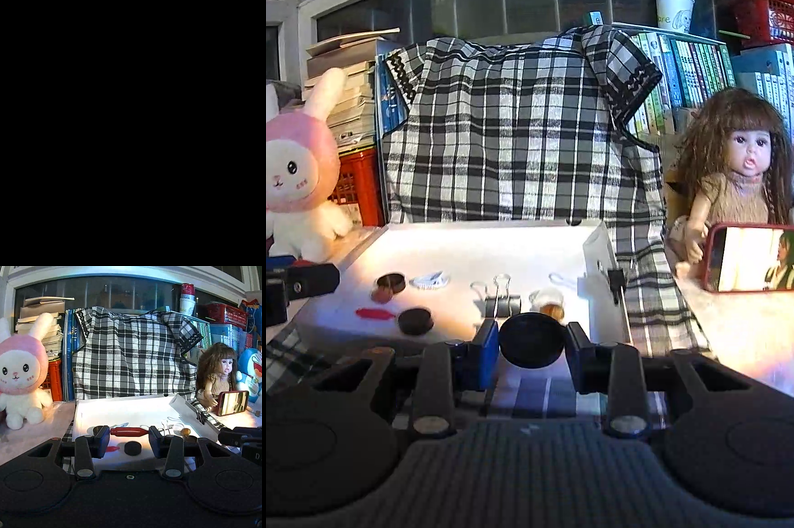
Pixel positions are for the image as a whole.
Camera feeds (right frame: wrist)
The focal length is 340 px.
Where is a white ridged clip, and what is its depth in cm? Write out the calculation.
Position in the image: (431, 280)
Endpoints: (413, 287), (449, 277)
Apparent size = sqrt((449 - 413)^2 + (287 - 277)^2) = 37 px
Actual size: about 4.3 cm
Distance from the camera = focal length * actual size / apparent size = 340 * 4.3 / 37 = 39.5 cm
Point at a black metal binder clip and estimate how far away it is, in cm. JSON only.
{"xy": [503, 304], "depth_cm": 31.6}
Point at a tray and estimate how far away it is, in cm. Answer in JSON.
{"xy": [490, 248], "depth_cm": 43.7}
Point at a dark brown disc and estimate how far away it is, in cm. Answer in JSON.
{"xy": [415, 321], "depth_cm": 29.9}
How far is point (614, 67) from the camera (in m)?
0.365
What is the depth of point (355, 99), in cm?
44.5
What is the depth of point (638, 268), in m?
0.381
